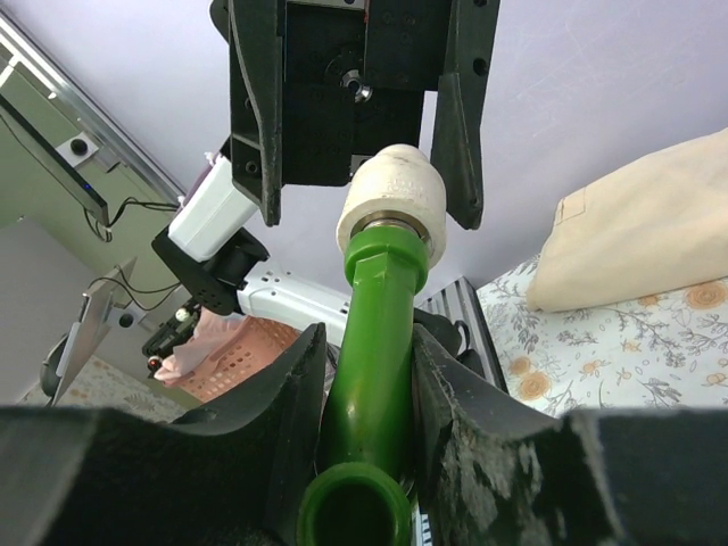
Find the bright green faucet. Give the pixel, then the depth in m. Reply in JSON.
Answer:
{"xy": [381, 341], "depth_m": 0.112}

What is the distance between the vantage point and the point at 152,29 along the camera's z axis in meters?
0.63

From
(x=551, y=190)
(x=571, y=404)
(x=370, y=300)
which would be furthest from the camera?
(x=551, y=190)

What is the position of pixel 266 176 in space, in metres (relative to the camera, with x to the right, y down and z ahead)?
(-0.037, -0.037, 0.164)

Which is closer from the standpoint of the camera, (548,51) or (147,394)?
(548,51)

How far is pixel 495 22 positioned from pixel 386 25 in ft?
0.17

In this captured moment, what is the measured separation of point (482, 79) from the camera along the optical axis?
7.83 inches

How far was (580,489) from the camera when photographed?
0.103 feet

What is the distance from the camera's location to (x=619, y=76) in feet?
2.08

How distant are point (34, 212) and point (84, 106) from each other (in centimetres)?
215.8

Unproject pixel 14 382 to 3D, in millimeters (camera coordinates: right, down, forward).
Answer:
(-1484, 439, 1845)

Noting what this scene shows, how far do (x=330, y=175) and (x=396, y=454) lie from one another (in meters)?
0.17

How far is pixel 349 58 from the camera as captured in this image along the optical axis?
0.730 feet

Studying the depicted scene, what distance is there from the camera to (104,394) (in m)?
2.12

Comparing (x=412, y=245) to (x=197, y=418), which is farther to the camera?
(x=412, y=245)

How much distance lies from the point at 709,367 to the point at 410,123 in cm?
36.9

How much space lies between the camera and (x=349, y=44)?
221 mm

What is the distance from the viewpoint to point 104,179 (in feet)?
2.43
